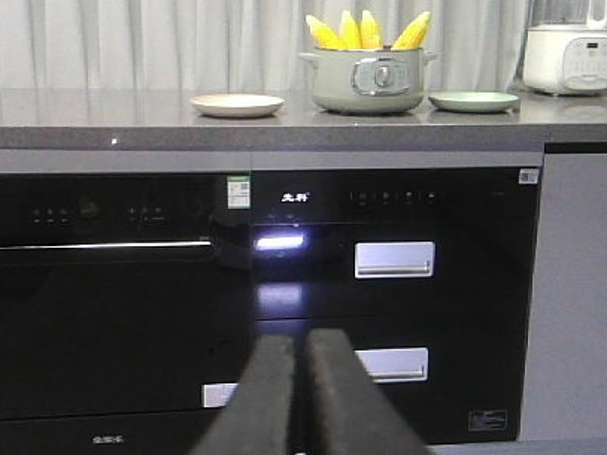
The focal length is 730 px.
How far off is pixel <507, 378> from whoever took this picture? ~1.62 m.
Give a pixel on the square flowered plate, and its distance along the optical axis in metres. Not in frame.
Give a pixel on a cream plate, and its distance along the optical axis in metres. <236, 105>, 1.56 m
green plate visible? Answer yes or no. Yes.
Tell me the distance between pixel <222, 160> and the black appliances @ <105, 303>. ~0.36 m.
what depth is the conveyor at Not in view.
